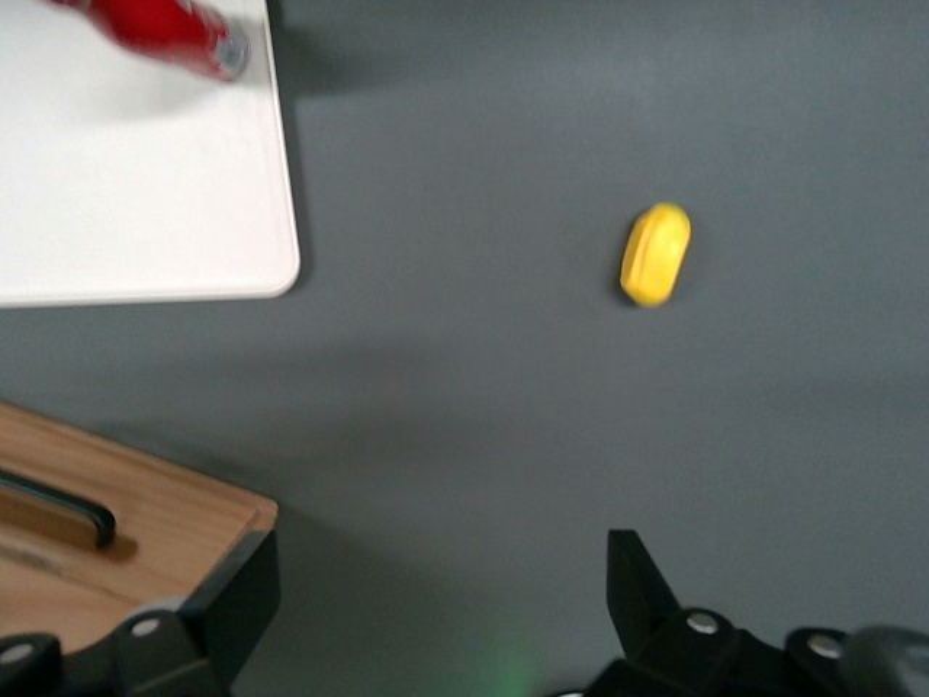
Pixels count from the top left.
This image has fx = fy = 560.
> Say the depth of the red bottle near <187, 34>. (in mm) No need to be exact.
365 mm
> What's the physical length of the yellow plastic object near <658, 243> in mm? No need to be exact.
83 mm
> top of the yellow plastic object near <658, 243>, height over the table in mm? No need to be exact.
44 mm
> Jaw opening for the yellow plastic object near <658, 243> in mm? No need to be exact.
46 mm
